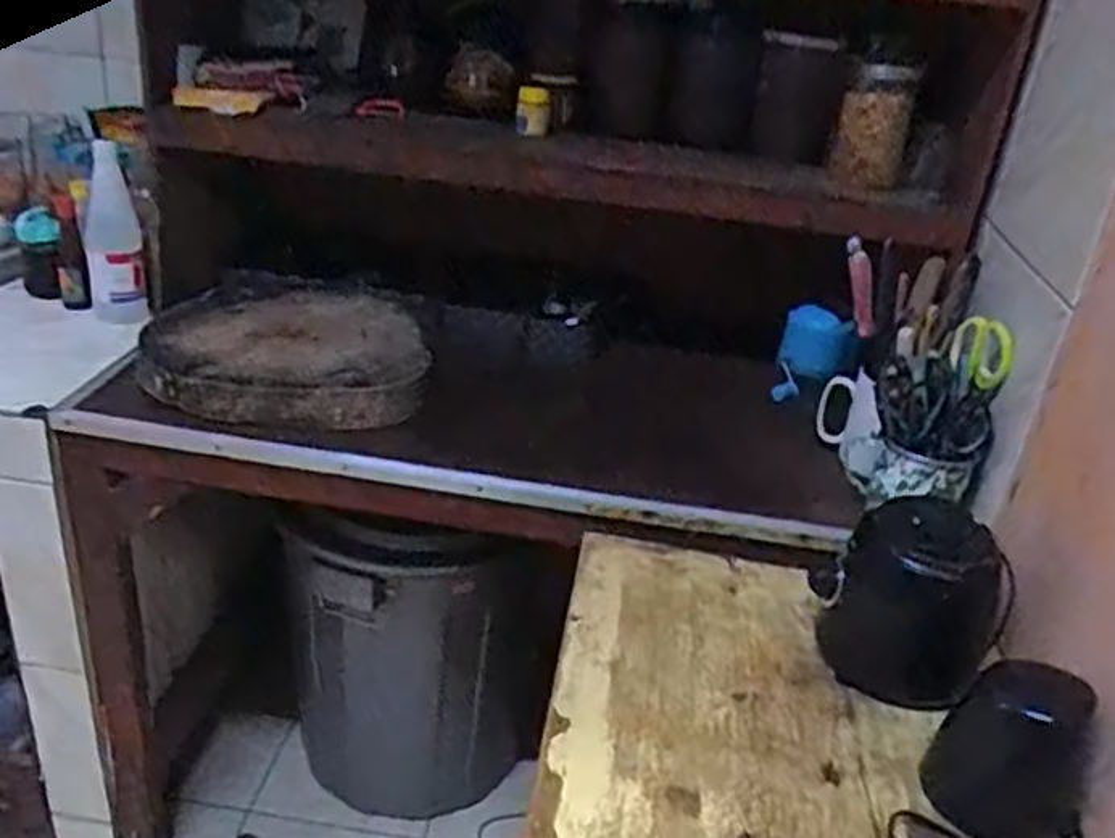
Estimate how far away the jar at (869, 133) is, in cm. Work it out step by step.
Opposite edges: (888, 63), (859, 186)
Real size ≈ 16.5 cm
Apparent size = √((888 - 859)² + (186 - 63)²) = 126 px
Focal length ≈ 960 px
Distance from the camera = focal length · real size / apparent size = 960 · 16.5 / 126 = 125.7 cm
